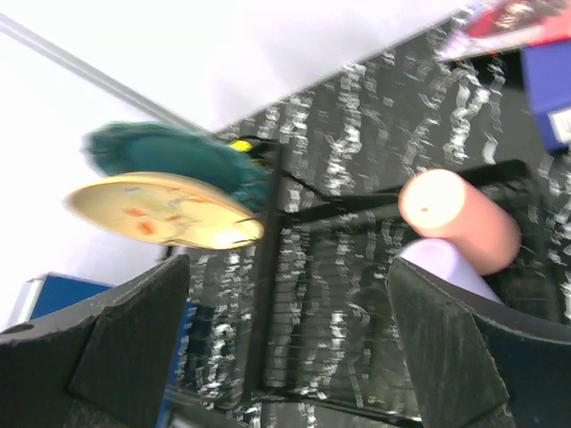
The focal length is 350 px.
Question: If the gripper moved sideways into the pink cup at <459, 218>, which side of the gripper, right or left, would trail behind the contact, as the camera sees it?
[A] right
[B] left
Answer: [B] left

Question: Would the pink cup at <459, 218> be on the left or right hand side of a person looking over the camera's shoulder?
[A] right
[B] left
Answer: [A] right

